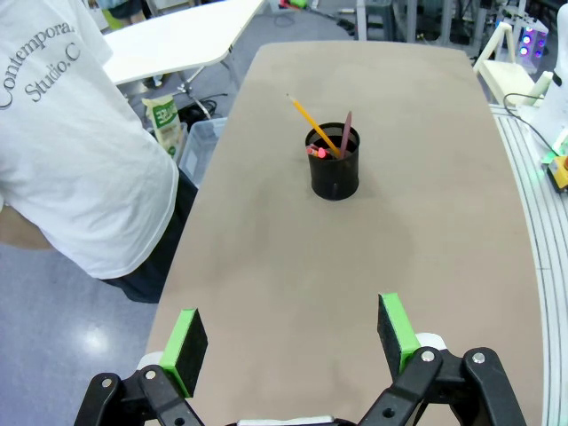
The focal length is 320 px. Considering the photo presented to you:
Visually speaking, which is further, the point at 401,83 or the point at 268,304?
the point at 401,83

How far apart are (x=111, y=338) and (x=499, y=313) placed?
168.1cm

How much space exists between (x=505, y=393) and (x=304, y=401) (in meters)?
0.359

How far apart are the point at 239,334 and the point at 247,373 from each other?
0.058 meters

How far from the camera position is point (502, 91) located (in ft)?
2.992

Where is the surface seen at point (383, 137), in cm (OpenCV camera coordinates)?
(19.0, -16.1, 59.2)

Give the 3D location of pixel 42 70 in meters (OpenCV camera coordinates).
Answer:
(-0.386, -0.237, 0.365)

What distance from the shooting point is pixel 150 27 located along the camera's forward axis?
1188 millimetres

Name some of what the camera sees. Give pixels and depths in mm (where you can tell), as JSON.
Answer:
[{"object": "red-brown pen", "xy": [346, 133], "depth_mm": 467}, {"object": "pencil", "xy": [311, 122]}, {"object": "holder", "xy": [335, 165], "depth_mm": 458}]

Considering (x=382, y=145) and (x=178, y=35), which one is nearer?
(x=382, y=145)

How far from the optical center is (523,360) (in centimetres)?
33.9

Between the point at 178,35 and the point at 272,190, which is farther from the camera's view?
the point at 178,35

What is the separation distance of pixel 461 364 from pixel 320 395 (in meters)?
0.337

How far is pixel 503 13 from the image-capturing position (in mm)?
1707

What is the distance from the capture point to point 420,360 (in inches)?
3.60

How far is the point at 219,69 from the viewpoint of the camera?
2556mm

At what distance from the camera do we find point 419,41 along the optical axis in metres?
2.036

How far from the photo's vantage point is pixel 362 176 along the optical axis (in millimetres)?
549
